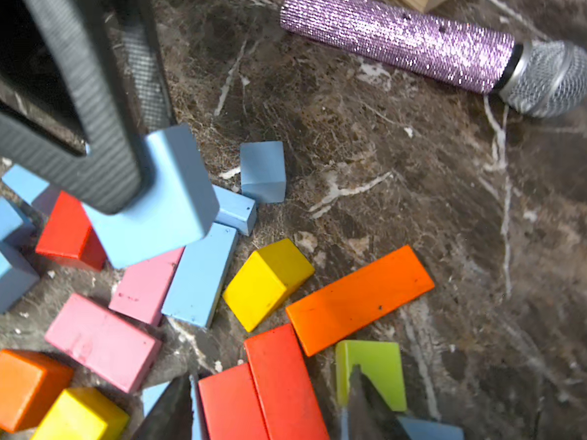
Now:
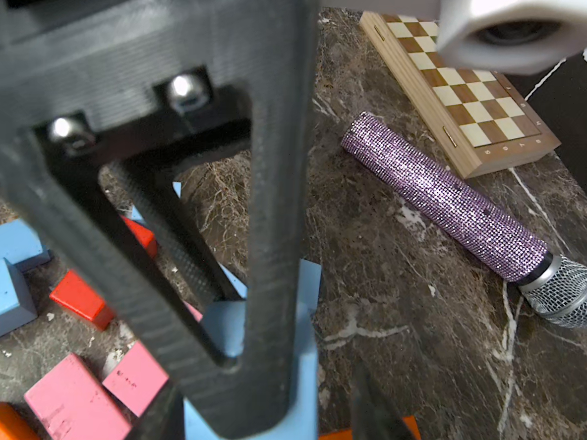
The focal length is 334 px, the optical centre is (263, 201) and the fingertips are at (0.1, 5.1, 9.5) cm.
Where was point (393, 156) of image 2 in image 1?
[333, 14]
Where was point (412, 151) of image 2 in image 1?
[352, 1]
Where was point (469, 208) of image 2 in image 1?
[423, 33]
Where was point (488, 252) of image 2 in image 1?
[454, 71]
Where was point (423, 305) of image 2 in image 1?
[402, 148]
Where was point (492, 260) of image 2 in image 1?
[460, 77]
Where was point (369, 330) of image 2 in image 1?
[352, 188]
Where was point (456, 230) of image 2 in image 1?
[417, 62]
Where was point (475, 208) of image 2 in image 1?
[429, 31]
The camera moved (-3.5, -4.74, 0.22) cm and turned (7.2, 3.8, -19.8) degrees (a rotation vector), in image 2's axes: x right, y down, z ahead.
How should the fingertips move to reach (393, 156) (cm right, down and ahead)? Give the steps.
Same point in image 1: (333, 14)
Lens distortion: small, but non-square pixels can throw off triangulation
Depth ~ 29.5 cm
Right of the camera ~ 11.6 cm
Down from the camera ~ -3.7 cm
Offset = (right, down, depth) - fingertips = (11.6, -3.7, 29.5) - (0.1, 5.1, 9.5) = (11.5, -8.8, 20.0) cm
Between the fingers? no
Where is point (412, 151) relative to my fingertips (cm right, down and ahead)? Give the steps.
Same point in image 1: (352, 1)
Lens distortion: small, but non-square pixels can throw off triangulation
Depth ~ 29.4 cm
Right of the camera ~ 13.2 cm
Down from the camera ~ -4.1 cm
Offset = (right, down, depth) - fingertips = (13.2, -4.1, 29.4) - (0.1, 5.1, 9.5) = (13.1, -9.2, 19.9) cm
Between the fingers? no
